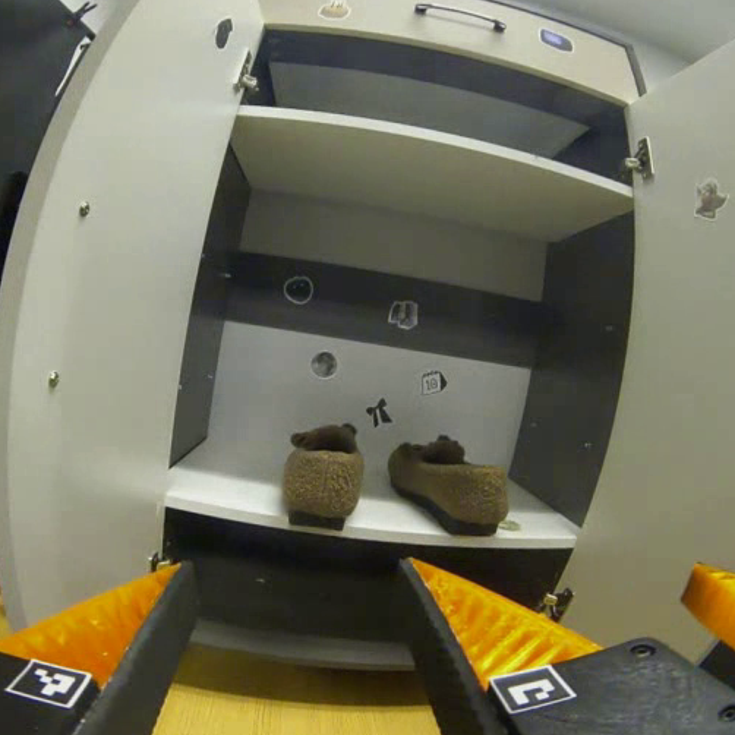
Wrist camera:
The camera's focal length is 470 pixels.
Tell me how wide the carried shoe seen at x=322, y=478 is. 2.9 in
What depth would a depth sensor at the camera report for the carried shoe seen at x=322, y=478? 16.3 in
